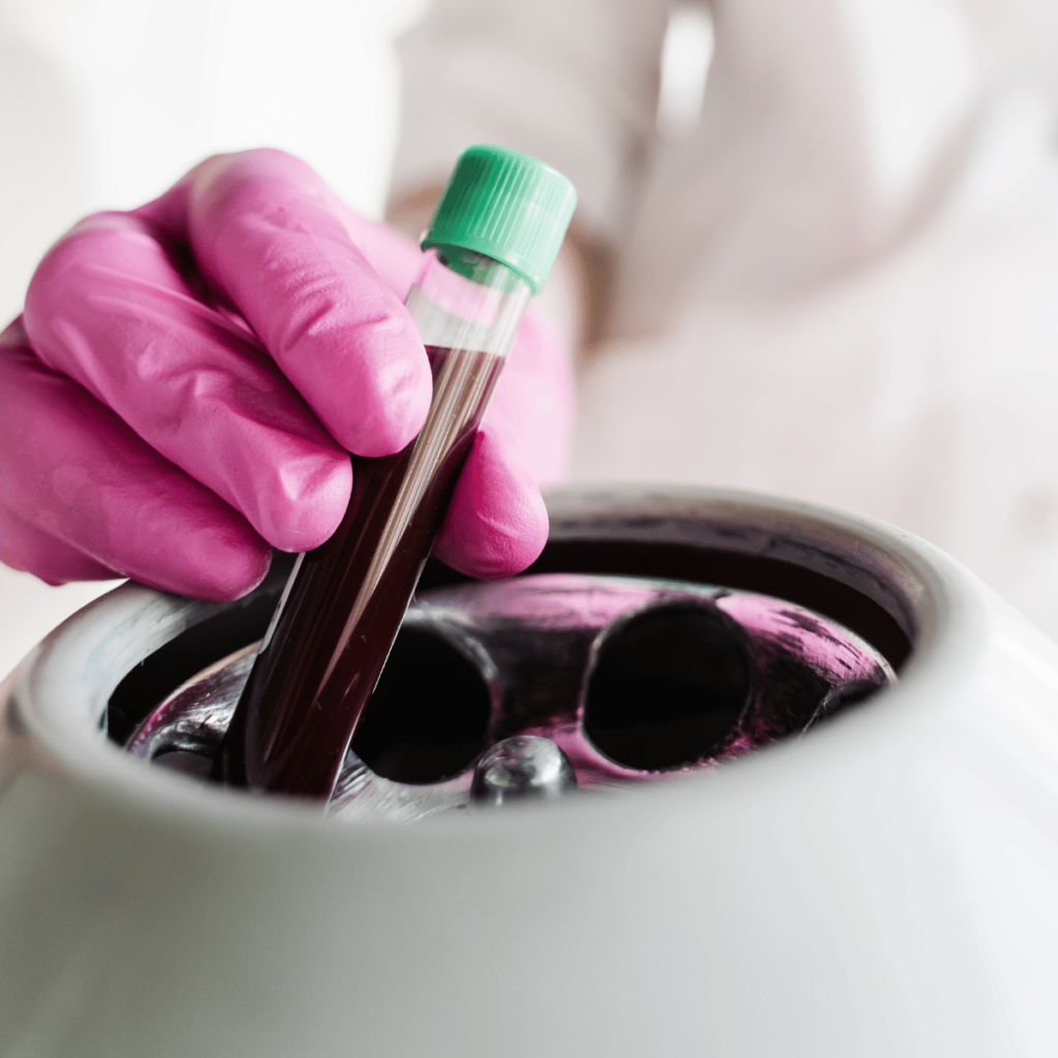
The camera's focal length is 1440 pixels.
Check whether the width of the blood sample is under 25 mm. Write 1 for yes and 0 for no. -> 1
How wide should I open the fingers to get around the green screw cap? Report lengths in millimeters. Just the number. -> 17
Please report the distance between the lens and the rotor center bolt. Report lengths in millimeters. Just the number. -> 185
